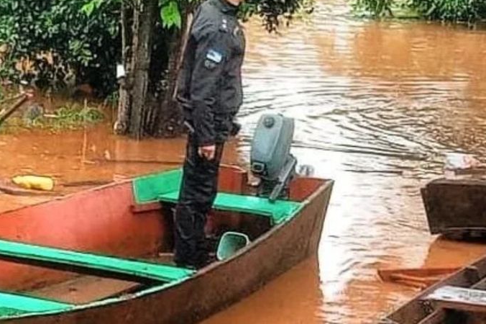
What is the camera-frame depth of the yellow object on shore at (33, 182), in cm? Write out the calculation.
Opposite edges: (12, 180), (54, 184)
Physical size across the view ≈ 36.1 cm
Apparent size = √((54 − 12)² + (184 − 180)²) = 42 px
Focal length ≈ 1220 px
Distance = focal length × physical size / apparent size = 1220 × 36.1 / 42 = 1048.6 cm
